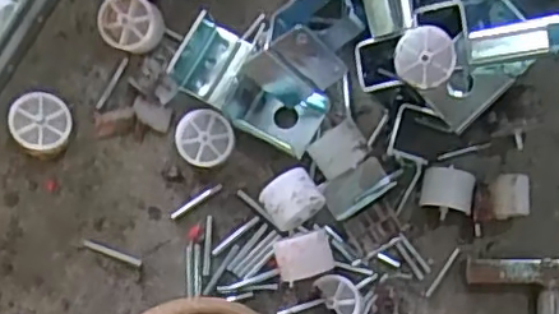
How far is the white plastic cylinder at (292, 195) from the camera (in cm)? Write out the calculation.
Edges: (268, 214), (314, 182)
Actual size: about 3.5 cm
Apparent size = sqrt((314 - 268)^2 + (214 - 182)^2) = 56 px
Focal length: about 740 px
Distance from the camera = focal length * actual size / apparent size = 740 * 3.5 / 56 = 46.2 cm
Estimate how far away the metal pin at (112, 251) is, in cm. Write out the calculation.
Edges: (81, 241), (142, 265)
Actual size: about 4.0 cm
Apparent size = sqrt((142 - 81)^2 + (265 - 241)^2) = 66 px
Distance from the camera = focal length * actual size / apparent size = 740 * 4.0 / 66 = 44.8 cm
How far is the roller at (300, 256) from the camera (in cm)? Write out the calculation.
Edges: (276, 262), (331, 249)
Actual size: about 3.6 cm
Apparent size = sqrt((331 - 276)^2 + (262 - 249)^2) = 57 px
Distance from the camera = focal length * actual size / apparent size = 740 * 3.6 / 57 = 46.7 cm
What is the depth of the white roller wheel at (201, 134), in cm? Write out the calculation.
Edges: (174, 138), (235, 138)
Actual size: about 3.8 cm
Apparent size = 235 - 174 = 61 px
Distance from the camera = focal length * actual size / apparent size = 740 * 3.8 / 61 = 46.1 cm
